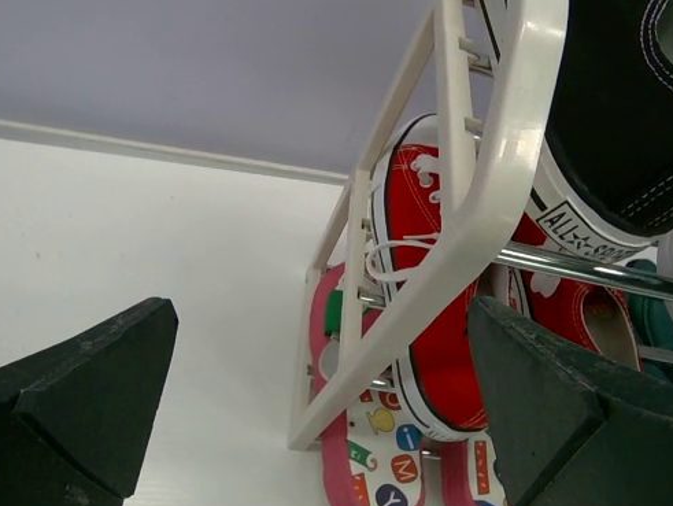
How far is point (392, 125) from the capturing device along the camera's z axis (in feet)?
1.247

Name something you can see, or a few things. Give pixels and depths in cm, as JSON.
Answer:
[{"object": "shoe shelf", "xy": [495, 144], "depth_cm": 18.2}]

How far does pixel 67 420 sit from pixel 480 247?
14.4 cm

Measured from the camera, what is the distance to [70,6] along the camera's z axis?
1.541ft

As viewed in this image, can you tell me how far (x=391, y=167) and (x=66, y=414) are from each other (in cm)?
32.3

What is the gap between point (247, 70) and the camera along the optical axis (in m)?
0.536

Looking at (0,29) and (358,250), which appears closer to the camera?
(358,250)

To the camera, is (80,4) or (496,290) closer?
(496,290)

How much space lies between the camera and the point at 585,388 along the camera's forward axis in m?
0.081

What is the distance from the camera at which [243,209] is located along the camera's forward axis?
0.607 meters

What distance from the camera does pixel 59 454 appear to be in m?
0.089

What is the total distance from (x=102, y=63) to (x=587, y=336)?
49.2cm

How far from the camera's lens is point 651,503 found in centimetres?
6.3

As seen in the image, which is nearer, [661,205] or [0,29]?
[661,205]

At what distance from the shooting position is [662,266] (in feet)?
1.472

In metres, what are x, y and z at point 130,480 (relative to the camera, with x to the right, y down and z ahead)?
(-0.046, 0.051, 0.119)

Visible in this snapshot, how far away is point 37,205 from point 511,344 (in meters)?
0.551

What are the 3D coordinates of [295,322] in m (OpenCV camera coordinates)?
(-0.042, 0.072, 0.552)
